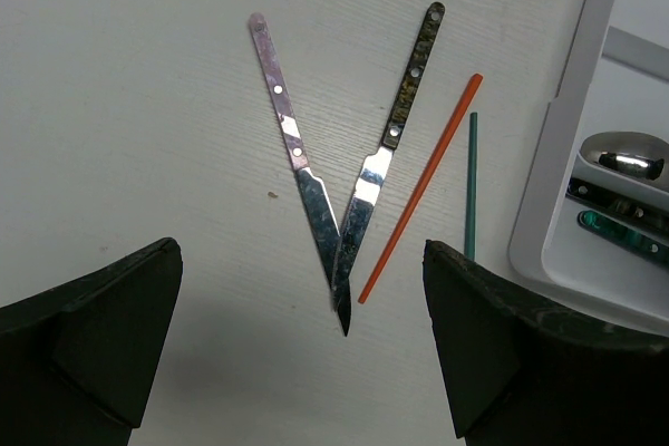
- measured fingertip distance to the orange chopstick at (476, 78): 9.4 inches
